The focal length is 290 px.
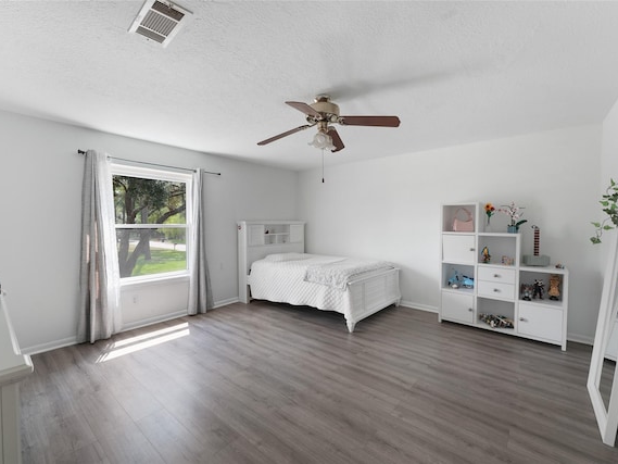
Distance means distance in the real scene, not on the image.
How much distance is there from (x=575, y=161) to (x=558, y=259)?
1.11m

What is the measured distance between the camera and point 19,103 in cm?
268

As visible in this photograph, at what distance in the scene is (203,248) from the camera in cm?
432

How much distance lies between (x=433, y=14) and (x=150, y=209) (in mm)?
3932

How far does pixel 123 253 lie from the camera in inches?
151

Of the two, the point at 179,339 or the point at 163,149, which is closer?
the point at 179,339

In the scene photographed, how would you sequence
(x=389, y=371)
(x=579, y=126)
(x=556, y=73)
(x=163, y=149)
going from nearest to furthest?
(x=556, y=73), (x=389, y=371), (x=579, y=126), (x=163, y=149)

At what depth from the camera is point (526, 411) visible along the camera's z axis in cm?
199

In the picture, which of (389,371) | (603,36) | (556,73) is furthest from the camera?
(389,371)

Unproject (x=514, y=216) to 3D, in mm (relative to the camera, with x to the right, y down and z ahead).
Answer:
(2445, -181, 3358)

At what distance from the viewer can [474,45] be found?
68.3 inches

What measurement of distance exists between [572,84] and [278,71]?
7.45 ft

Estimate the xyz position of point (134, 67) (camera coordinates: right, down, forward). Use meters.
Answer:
(-1.22, -1.15, 2.04)

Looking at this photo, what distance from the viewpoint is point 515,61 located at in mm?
1897

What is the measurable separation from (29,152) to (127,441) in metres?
2.98

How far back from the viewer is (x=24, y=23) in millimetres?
1613

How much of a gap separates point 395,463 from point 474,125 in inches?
126

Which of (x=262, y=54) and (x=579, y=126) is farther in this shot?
(x=579, y=126)

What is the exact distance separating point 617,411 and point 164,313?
456cm

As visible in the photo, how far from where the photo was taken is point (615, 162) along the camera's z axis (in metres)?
2.51

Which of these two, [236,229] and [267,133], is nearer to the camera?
[267,133]

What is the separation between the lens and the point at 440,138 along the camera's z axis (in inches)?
143

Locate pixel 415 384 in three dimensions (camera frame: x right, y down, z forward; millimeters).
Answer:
(886, 1262, 2365)
